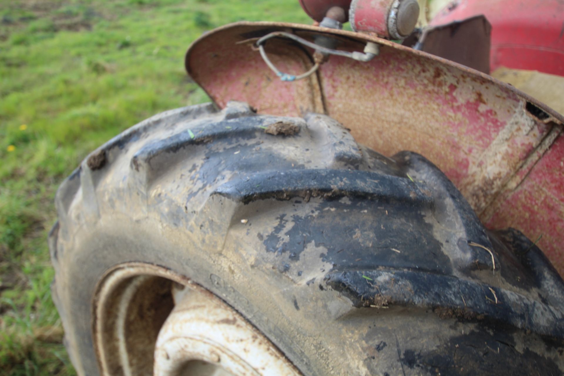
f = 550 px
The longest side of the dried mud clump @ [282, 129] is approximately fifty millimetres.
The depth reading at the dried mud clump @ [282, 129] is seven hundred ninety-two millimetres.
